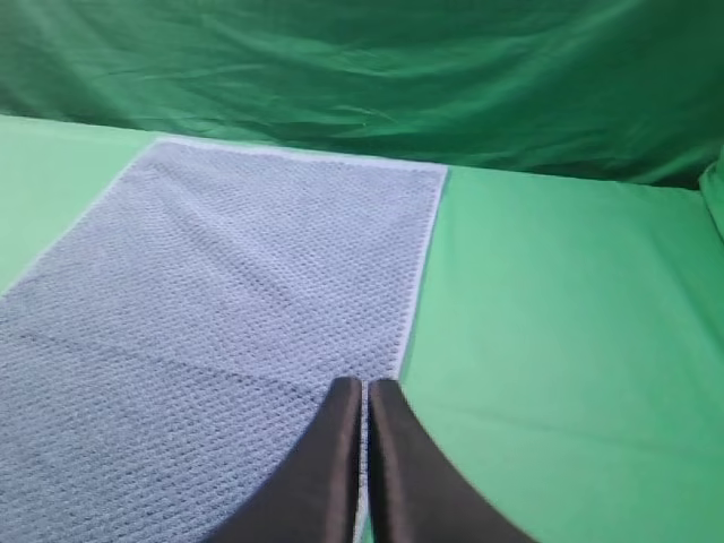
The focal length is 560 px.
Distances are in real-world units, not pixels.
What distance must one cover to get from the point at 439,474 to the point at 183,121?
810 millimetres

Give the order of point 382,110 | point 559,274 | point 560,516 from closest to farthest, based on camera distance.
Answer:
point 560,516, point 559,274, point 382,110

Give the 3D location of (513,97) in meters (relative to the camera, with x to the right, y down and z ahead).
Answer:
(0.177, -0.187, 0.657)

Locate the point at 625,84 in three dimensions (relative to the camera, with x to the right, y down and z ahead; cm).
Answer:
(28.7, -18.9, 61.5)

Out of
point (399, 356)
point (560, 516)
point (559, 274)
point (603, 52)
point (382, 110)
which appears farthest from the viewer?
point (382, 110)

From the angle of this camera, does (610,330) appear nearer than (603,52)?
Yes

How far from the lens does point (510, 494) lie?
38.3cm

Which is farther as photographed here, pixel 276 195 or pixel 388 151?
pixel 388 151

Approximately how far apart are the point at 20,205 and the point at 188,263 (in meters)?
0.254

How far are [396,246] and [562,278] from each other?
6.55 inches

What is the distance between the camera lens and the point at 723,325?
488 millimetres

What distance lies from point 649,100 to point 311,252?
408 mm

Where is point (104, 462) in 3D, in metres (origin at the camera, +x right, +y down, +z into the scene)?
(-0.188, 0.150, 0.411)

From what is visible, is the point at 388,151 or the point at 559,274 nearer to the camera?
the point at 559,274

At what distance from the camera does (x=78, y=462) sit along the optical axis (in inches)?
16.22

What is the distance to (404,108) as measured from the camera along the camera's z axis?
70.5cm

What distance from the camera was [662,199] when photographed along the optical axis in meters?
0.626

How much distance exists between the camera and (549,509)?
1.231 feet

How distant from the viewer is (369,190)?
663 mm

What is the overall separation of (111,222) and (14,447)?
281 mm

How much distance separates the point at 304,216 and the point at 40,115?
1.723 ft

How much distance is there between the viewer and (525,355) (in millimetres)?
471

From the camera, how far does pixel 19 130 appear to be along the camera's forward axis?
0.809 meters
